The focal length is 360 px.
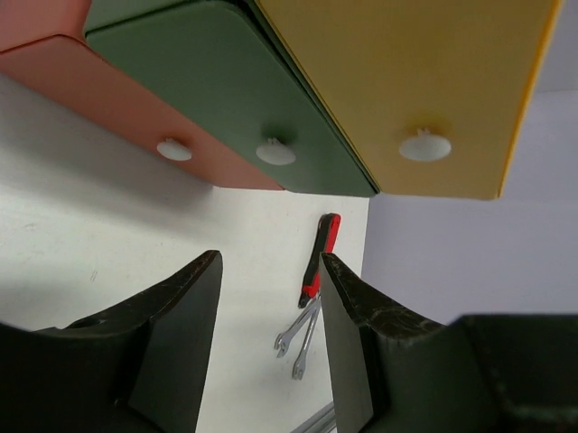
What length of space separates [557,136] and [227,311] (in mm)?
778

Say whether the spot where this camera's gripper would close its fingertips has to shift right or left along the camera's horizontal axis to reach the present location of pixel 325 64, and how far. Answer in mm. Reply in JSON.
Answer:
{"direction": "right", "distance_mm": 20}

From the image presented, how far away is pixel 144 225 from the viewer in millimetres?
254

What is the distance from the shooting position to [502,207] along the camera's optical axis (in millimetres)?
751

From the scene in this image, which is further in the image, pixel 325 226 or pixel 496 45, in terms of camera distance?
pixel 325 226

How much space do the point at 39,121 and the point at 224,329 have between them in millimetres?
238

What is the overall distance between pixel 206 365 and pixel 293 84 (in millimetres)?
105

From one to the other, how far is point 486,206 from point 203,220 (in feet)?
2.252

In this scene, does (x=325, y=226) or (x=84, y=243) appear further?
(x=325, y=226)

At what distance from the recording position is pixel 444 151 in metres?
0.146

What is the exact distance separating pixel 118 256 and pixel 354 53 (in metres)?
0.199

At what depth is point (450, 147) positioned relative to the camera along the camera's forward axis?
14.4 cm

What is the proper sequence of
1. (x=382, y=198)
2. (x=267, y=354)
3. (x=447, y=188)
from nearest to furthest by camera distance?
(x=447, y=188) → (x=267, y=354) → (x=382, y=198)

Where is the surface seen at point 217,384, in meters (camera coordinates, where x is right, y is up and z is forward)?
(-0.063, -0.160, 0.342)

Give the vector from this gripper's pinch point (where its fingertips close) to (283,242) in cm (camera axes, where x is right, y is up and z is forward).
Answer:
(0.6, -1.1, 29.7)

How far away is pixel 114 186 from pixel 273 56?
16.0cm

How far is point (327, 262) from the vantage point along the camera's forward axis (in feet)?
0.421

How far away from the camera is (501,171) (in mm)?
170

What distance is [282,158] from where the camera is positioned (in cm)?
18.8

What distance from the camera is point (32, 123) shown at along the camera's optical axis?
18.4 cm

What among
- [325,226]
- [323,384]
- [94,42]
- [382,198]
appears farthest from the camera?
[382,198]

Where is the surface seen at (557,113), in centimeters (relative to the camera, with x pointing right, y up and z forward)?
(57.8, 22.4, 73.5)

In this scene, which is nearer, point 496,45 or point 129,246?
point 496,45

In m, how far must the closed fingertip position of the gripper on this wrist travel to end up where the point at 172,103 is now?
0.083

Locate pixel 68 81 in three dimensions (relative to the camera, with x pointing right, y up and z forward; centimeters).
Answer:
(-9.8, 6.3, 16.0)

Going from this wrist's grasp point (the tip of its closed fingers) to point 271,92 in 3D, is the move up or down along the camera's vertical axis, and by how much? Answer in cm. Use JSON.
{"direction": "up", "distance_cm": 6.7}

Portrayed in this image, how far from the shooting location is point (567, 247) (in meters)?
0.688
